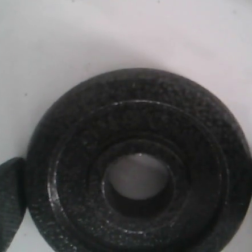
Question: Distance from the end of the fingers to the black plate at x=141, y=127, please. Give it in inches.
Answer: 1.2 in

